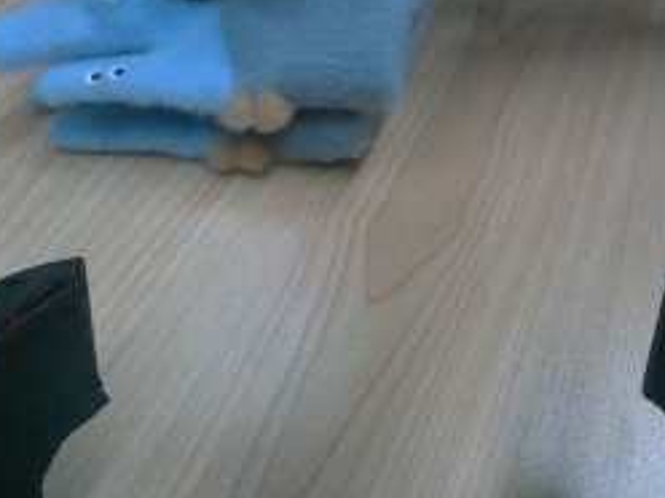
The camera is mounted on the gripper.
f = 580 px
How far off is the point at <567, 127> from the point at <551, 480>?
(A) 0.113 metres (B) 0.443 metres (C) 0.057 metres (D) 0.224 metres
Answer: (A)
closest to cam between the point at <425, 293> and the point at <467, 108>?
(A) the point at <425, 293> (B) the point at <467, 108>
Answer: (A)
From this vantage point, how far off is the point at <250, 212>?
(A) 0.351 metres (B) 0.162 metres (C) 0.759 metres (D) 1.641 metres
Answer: (B)
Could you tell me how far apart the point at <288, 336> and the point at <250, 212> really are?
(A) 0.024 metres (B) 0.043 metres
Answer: (B)
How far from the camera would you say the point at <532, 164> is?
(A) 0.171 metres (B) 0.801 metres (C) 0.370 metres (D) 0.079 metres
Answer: (A)
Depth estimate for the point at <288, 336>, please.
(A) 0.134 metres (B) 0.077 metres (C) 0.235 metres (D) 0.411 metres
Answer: (A)
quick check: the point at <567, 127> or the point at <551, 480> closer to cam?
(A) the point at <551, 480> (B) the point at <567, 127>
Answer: (A)
